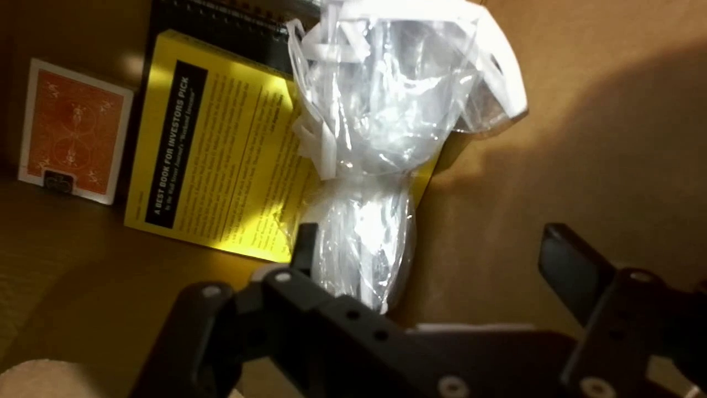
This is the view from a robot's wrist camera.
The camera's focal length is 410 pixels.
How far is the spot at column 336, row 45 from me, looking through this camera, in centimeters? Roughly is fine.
Its depth is about 22 cm.
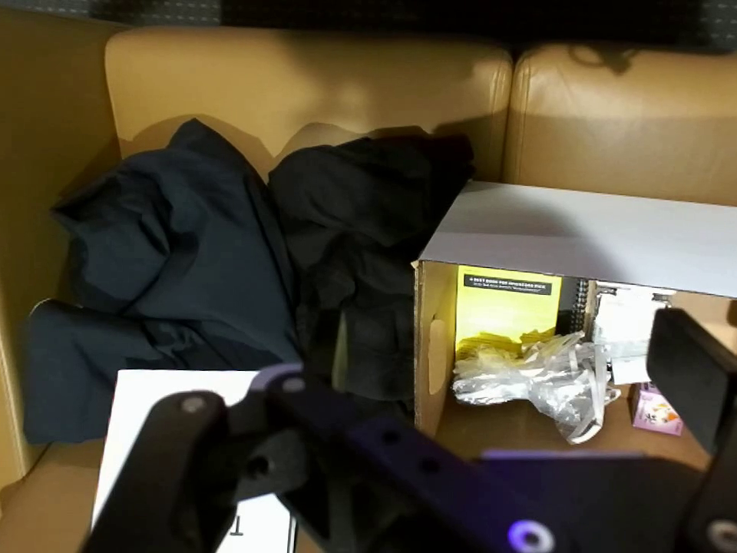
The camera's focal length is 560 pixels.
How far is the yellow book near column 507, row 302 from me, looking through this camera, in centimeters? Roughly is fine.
Its depth is about 78 cm.
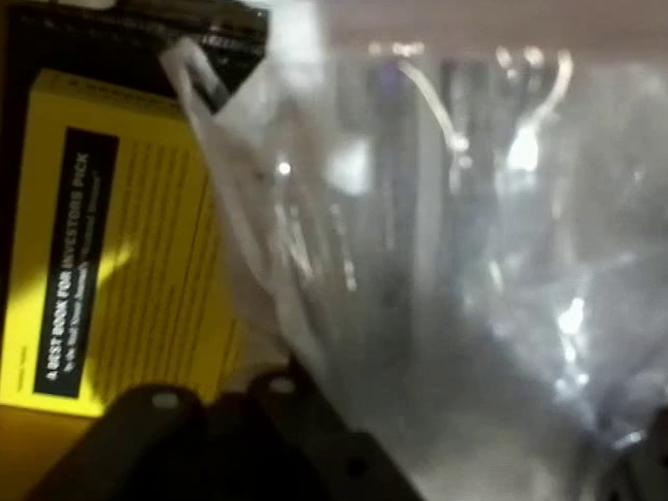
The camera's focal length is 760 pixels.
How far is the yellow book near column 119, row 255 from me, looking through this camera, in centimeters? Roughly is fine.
Its depth is about 31 cm.
